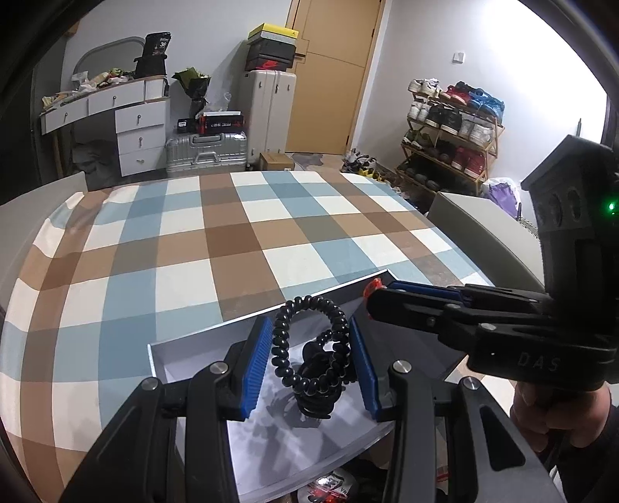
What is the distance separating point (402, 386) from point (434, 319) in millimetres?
46

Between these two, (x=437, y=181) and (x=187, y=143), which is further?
(x=437, y=181)

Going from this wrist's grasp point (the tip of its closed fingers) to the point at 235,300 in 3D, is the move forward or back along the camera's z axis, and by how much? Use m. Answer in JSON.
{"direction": "forward", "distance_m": 0.086}

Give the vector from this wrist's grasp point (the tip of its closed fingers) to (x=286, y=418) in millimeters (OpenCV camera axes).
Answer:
(-16, 74, 11)

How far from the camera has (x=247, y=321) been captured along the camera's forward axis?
132 millimetres

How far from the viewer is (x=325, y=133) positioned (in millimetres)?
2068

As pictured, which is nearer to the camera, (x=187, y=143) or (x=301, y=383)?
(x=301, y=383)

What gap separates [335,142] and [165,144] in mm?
1631

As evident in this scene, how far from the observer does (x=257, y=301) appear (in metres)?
0.22

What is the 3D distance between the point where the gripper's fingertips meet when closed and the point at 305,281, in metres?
0.12

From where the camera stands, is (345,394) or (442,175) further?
(442,175)

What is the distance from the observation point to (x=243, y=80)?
1.27m

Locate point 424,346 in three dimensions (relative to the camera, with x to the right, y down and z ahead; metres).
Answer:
(0.089, 0.064, 0.162)

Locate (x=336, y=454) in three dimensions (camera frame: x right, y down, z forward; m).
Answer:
(0.017, 0.125, 0.119)

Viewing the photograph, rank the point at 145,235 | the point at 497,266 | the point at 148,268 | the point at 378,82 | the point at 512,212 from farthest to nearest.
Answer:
the point at 378,82
the point at 512,212
the point at 497,266
the point at 145,235
the point at 148,268

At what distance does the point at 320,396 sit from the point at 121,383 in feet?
0.51

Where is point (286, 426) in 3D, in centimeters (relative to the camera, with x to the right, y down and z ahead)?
(-1.6, 11.2, 13.7)

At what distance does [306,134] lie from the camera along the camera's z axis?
2.00 m

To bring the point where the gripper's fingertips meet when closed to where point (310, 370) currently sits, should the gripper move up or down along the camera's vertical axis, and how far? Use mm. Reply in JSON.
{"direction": "down", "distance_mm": 29}

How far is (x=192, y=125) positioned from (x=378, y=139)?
65.48 inches

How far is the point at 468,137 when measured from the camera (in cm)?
100.3

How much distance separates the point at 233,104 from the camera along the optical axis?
149.2 cm

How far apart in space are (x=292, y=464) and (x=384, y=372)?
0.11m

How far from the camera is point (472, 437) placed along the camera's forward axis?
0.04 m

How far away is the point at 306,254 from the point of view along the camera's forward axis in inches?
11.26

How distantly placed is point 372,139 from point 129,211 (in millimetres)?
2297

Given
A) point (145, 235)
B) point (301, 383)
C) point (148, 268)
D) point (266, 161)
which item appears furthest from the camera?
point (266, 161)
